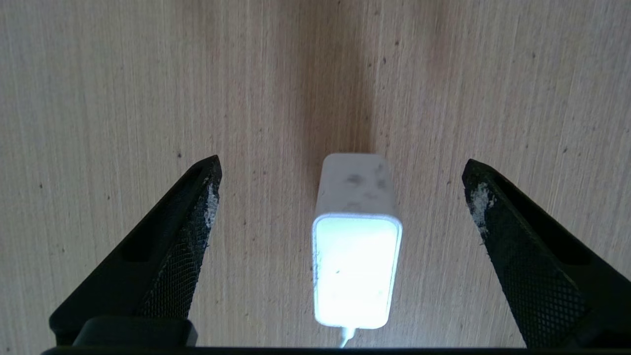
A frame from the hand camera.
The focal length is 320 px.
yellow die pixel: Not in view
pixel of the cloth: Cloth not found
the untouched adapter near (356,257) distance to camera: 3.9 inches
